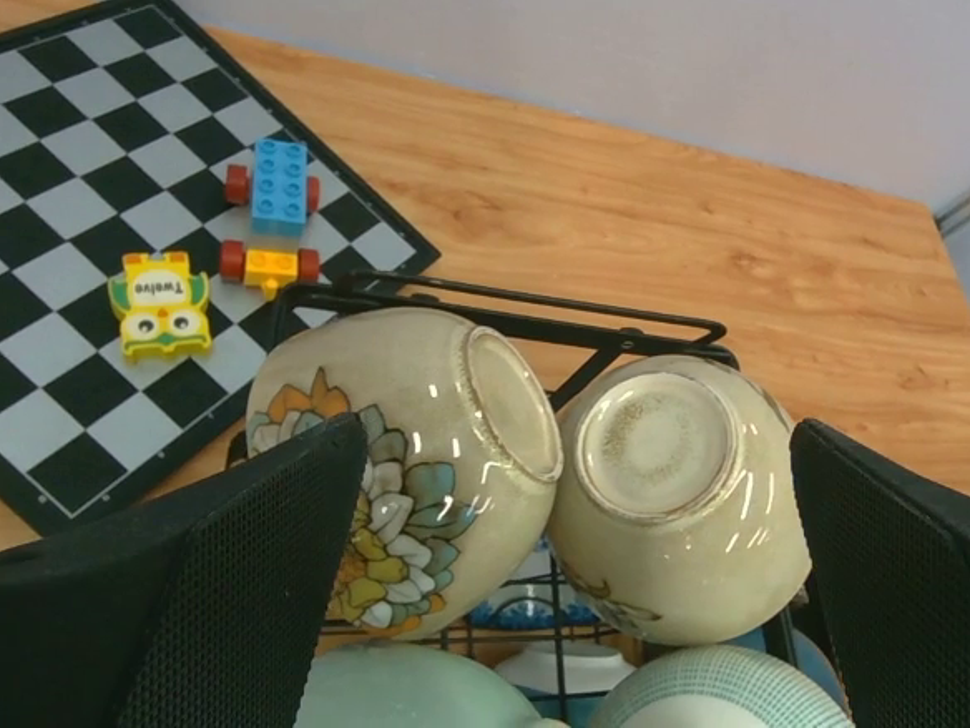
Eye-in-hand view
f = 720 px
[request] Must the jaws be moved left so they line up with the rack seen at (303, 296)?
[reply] yep
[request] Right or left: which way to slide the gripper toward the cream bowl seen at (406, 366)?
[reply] left
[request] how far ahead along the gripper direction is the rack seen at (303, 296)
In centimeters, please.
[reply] ~9.6 cm
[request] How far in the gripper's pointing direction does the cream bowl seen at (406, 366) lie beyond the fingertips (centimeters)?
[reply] ~4.5 cm
